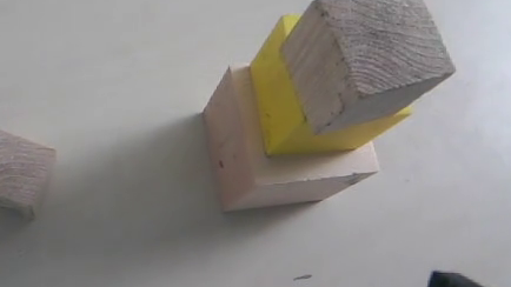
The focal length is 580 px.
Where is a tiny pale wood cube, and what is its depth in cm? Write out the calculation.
Location: (13, 169)
Endpoints: (1, 206), (25, 139)
Span in pixels = sqrt((25 - 1)**2 + (206 - 139)**2) = 71 px
Actual span ~ 4.2 cm
Distance from the camera = focal length * actual span / span in pixels = 580 * 4.2 / 71 = 34.3 cm
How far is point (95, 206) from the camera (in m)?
0.391
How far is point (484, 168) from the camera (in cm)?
46.4
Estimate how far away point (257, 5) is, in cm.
46.6
